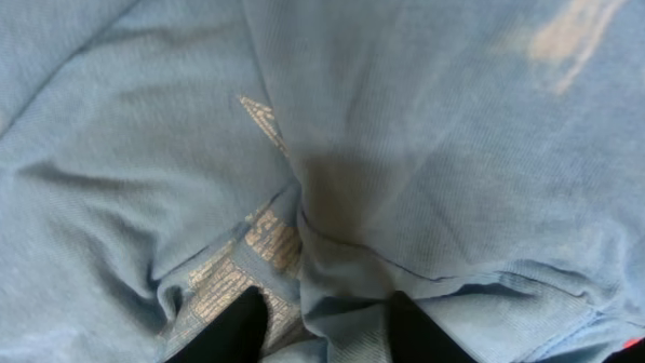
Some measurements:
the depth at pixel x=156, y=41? 8.6 centimeters
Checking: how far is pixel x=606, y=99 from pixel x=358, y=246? 7.0 centimeters
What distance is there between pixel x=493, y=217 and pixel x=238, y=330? 6.8 centimeters
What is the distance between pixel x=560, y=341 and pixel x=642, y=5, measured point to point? 9.4 centimeters
